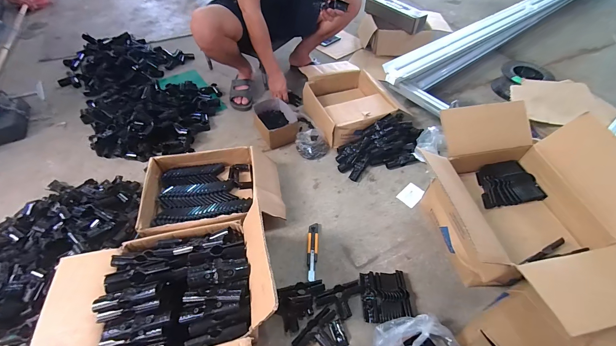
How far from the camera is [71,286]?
24.96 inches

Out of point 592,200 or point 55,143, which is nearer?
point 592,200

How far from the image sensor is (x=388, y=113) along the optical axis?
1.056 m

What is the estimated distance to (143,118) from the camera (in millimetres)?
1096

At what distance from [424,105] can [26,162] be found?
5.078 feet

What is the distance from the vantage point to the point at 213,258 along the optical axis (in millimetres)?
669

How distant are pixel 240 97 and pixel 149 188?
2.034 ft

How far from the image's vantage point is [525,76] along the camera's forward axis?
1251 mm

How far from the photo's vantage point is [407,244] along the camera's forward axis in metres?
0.895

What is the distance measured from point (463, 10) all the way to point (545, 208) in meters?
1.796

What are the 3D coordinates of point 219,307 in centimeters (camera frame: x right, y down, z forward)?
(-19.4, 29.5, 61.0)

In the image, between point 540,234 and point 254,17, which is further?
point 254,17

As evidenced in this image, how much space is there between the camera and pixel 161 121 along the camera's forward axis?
1.084 meters

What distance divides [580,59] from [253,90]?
5.896ft

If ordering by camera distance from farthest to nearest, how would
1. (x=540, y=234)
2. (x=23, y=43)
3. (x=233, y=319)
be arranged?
(x=23, y=43) → (x=540, y=234) → (x=233, y=319)

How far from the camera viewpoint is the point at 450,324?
2.436ft

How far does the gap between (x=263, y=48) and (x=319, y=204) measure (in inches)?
27.71

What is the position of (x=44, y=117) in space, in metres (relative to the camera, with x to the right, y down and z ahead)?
(-1.138, -0.238, 1.203)

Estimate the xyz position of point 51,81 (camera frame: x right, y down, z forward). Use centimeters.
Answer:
(-119.7, -42.6, 130.1)

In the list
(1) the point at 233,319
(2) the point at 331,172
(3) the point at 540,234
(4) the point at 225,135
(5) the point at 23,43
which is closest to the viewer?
(1) the point at 233,319

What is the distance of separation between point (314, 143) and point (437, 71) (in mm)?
720

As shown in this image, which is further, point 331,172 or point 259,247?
point 331,172

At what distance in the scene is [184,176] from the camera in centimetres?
96.1
